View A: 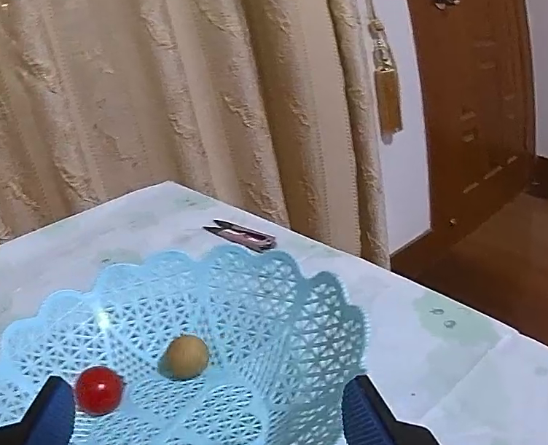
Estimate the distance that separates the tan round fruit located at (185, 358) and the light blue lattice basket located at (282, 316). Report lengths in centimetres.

6 cm or so.

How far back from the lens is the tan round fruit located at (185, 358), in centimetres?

25 cm.

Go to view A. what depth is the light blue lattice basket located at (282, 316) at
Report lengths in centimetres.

Roughly 26 cm.

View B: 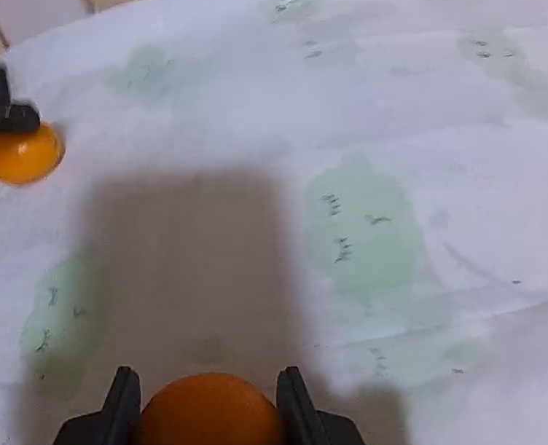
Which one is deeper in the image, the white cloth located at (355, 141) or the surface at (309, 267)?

The white cloth located at (355, 141) is further.

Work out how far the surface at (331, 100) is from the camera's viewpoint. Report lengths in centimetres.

Roughly 22 cm.

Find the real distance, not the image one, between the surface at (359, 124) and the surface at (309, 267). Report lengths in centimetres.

Approximately 8 cm.

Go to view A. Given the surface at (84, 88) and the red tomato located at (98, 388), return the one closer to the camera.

That would be the red tomato located at (98, 388).

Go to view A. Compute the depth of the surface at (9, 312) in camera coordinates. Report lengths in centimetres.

About 36 cm.

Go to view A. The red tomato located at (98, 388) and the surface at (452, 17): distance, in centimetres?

Just about 165 cm.

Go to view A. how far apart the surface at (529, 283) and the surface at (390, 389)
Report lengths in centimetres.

Looks like 153 cm.

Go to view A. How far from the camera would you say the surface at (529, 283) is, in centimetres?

146 cm.

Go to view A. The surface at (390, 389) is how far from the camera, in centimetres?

Around 22 cm.

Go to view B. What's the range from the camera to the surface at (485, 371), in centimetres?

The surface at (485, 371) sits about 12 cm away.

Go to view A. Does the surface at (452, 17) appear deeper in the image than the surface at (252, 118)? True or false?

true

